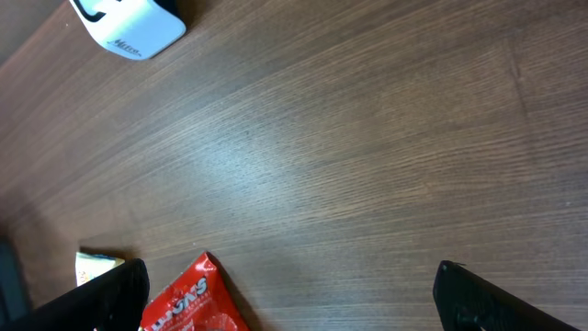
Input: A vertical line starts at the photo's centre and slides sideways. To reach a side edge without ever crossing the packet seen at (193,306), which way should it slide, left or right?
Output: Right
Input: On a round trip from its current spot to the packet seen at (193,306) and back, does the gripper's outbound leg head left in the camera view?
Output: Yes
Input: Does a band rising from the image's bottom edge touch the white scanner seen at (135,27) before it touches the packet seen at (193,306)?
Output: No
